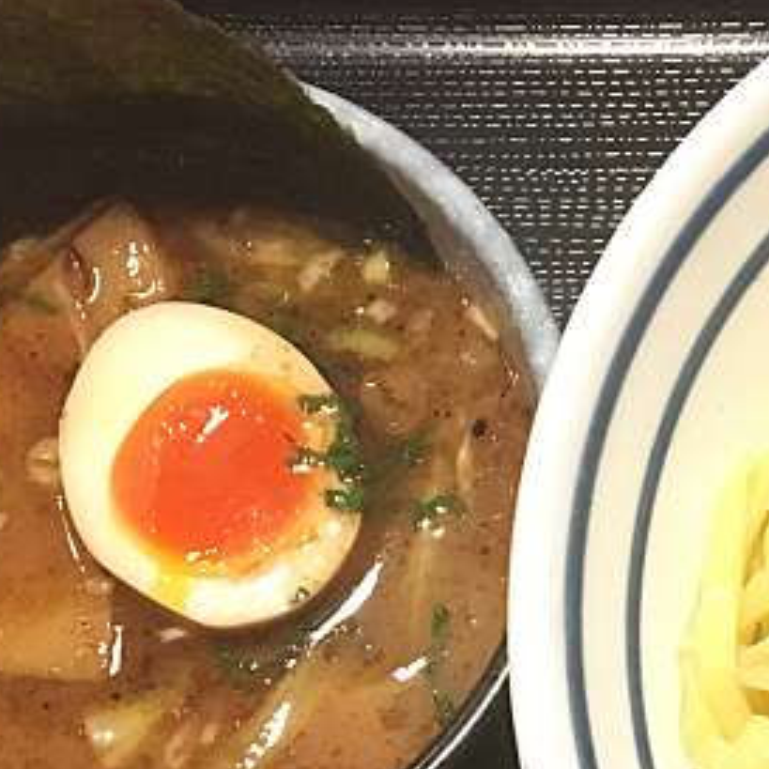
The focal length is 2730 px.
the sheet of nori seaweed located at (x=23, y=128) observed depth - 429 millimetres.
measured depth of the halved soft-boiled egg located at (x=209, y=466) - 423 millimetres.
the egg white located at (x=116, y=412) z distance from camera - 426 millimetres.
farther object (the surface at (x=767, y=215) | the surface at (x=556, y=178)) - The surface at (x=556, y=178).
